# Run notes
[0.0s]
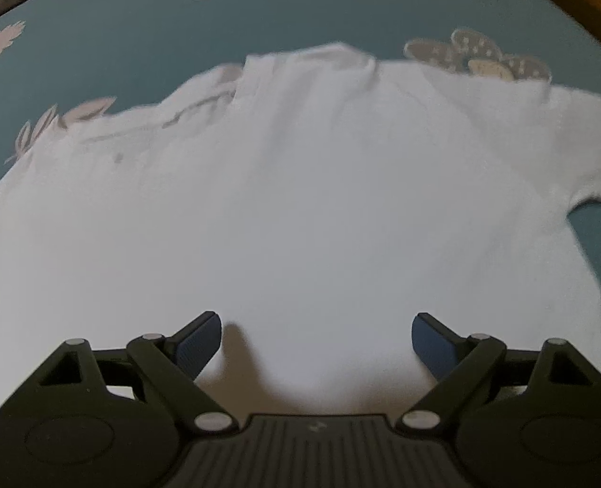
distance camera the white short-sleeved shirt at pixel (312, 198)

8.3 inches

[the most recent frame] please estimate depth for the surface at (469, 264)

7.4 inches

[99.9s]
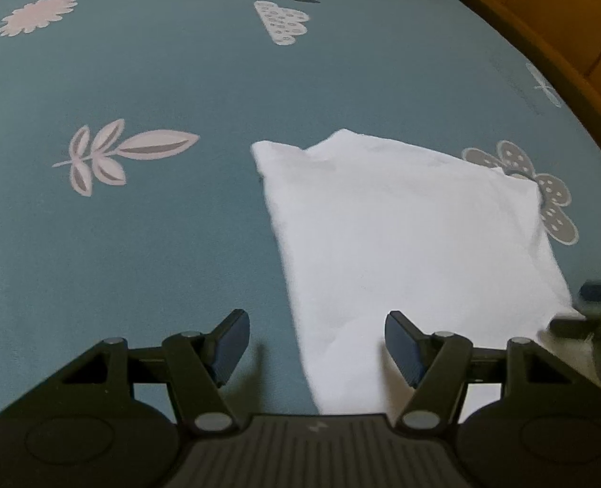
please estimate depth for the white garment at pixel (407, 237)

9.5 inches

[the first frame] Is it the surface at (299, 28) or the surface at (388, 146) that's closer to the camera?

the surface at (388, 146)

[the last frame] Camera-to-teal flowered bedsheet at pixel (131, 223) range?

8.0 inches

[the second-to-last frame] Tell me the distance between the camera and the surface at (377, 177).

8.5 inches

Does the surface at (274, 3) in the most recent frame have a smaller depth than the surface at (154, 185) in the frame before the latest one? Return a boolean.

false

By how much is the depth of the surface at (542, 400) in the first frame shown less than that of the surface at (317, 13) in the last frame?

13.2 inches

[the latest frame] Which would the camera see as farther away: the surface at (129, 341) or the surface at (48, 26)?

the surface at (48, 26)

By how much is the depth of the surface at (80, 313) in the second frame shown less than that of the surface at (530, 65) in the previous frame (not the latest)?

4.5 inches

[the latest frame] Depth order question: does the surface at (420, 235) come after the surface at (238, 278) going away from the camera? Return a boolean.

true

